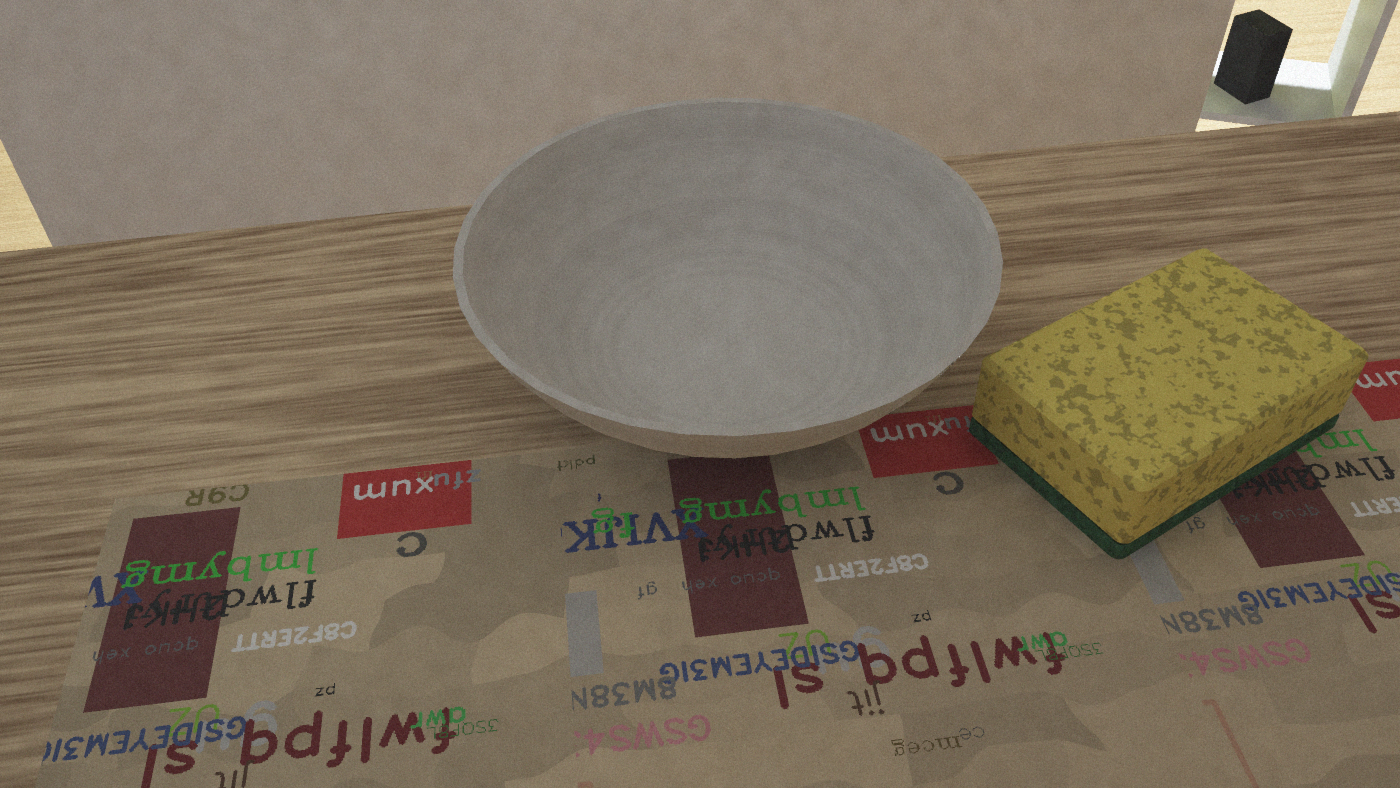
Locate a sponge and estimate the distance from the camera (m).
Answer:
(1162, 398), 0.347 m

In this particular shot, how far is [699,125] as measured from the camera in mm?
440

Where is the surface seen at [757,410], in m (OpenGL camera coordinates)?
(0.018, -0.005, -0.386)

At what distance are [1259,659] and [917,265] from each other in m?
0.16

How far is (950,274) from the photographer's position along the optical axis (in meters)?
0.39

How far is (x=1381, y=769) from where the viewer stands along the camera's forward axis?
0.30m

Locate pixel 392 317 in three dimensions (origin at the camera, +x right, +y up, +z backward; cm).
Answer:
(-10.8, 2.7, -42.9)

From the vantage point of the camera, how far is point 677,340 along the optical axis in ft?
1.35

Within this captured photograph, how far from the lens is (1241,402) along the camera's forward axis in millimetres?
346

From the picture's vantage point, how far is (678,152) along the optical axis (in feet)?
1.45

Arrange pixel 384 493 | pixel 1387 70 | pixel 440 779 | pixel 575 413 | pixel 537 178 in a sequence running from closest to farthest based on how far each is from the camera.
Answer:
pixel 440 779
pixel 575 413
pixel 384 493
pixel 537 178
pixel 1387 70

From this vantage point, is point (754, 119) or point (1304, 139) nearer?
point (754, 119)

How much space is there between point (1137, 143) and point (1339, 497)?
0.19 m

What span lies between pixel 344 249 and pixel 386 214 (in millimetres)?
25

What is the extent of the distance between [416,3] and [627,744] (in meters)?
0.52

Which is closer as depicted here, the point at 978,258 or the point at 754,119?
the point at 978,258

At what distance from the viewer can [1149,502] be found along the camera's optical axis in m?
0.33

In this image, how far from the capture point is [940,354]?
36.3 cm
